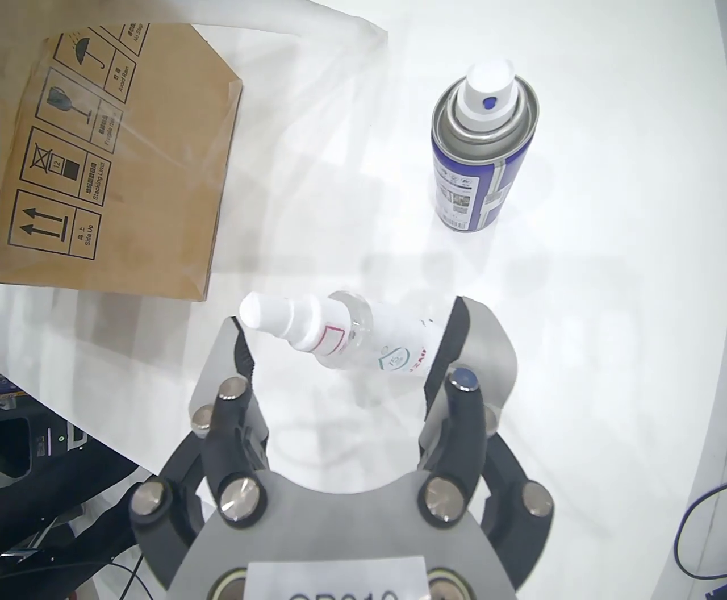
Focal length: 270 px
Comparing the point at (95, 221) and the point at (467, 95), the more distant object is the point at (95, 221).
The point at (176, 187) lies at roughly 22.8 centimetres from the camera.
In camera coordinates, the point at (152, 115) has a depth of 20.2 centimetres.
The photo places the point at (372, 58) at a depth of 22.8 centimetres.
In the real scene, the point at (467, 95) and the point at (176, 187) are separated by 23.8 centimetres, point to point.
